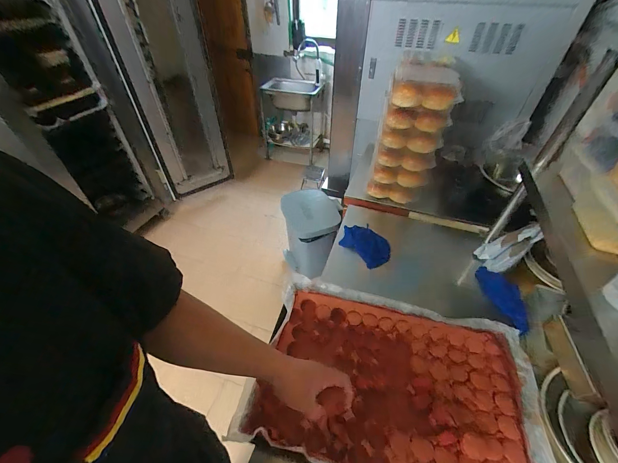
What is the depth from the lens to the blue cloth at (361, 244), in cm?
98.6
